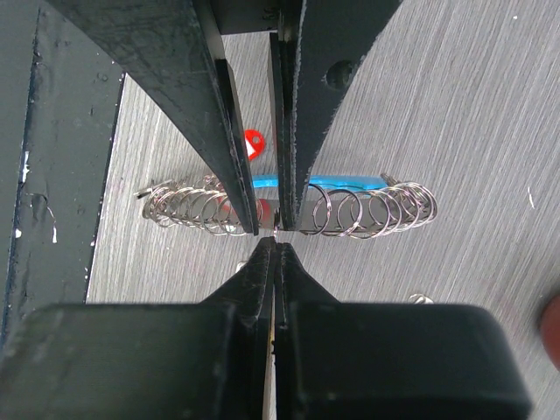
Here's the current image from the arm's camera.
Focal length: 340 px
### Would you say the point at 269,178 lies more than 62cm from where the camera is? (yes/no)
No

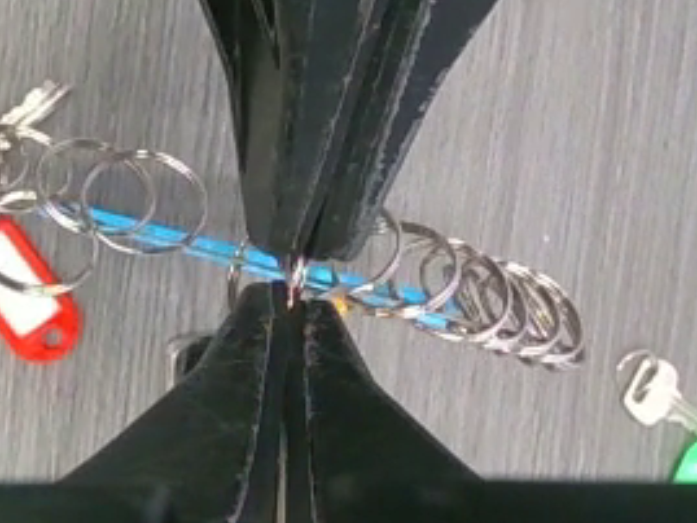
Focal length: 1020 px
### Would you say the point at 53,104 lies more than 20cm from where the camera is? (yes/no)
Yes

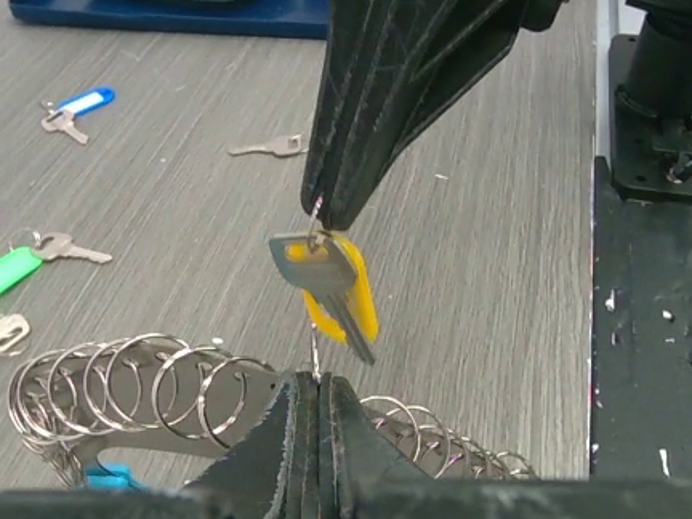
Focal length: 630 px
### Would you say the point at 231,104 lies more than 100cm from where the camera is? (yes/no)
No

